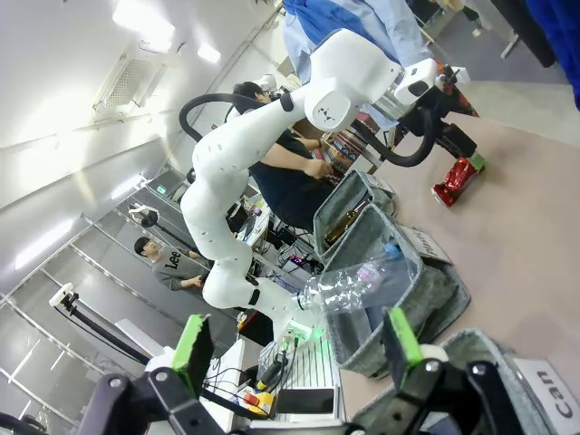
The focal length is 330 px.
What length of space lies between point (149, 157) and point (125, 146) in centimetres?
85.4

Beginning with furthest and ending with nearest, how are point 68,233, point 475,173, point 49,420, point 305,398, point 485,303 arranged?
point 68,233 → point 49,420 → point 305,398 → point 475,173 → point 485,303

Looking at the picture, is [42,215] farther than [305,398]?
Yes

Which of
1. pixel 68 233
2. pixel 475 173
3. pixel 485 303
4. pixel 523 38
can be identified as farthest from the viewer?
pixel 68 233

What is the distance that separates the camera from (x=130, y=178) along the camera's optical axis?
14.101 feet

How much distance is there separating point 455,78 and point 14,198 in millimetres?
3252

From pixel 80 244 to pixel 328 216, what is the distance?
3.43m

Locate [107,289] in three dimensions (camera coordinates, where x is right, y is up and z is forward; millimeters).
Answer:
(-2002, -704, 3175)

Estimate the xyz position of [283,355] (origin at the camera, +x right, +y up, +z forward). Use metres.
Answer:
(-0.024, -0.451, 1.078)

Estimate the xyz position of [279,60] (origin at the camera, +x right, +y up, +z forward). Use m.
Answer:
(-0.166, 2.568, 4.684)

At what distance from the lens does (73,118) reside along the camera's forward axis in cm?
241.8

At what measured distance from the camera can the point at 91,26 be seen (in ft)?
5.98

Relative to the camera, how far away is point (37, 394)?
1.92 meters

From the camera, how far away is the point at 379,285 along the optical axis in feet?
2.01

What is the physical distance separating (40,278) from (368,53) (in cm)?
359.6

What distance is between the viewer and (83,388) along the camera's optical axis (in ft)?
7.48

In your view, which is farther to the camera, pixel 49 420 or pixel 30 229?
pixel 30 229

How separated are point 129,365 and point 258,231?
6.300 feet

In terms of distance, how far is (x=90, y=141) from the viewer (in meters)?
2.92

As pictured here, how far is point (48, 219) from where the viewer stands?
2.88m

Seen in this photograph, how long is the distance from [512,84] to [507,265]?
221.5cm

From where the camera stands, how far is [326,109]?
0.51m

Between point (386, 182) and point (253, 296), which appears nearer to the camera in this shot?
point (386, 182)
